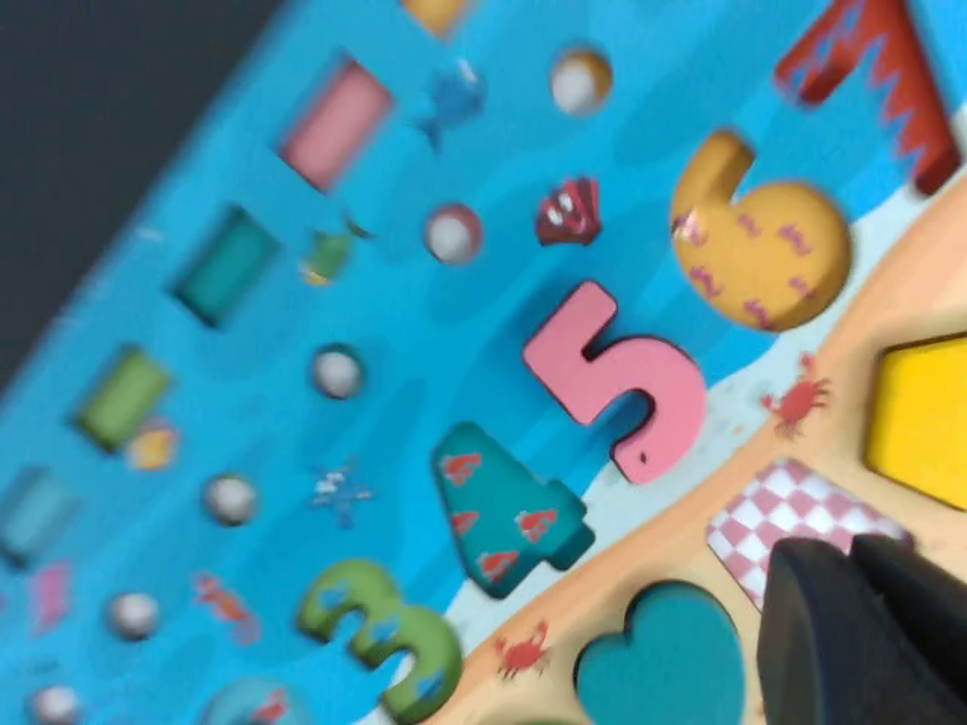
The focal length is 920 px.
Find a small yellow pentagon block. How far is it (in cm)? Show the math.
Pixel: (917, 423)
Edge pixels: (916, 343), (916, 488)
Span in pixels = 488 − 343 = 145 px
Real span ≈ 2.7 cm
Distance = focal length × real span ÷ span in pixels = 920 × 2.7 ÷ 145 = 17.1 cm
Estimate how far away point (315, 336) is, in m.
0.185
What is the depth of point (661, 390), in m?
0.168
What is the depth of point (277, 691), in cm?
20.6
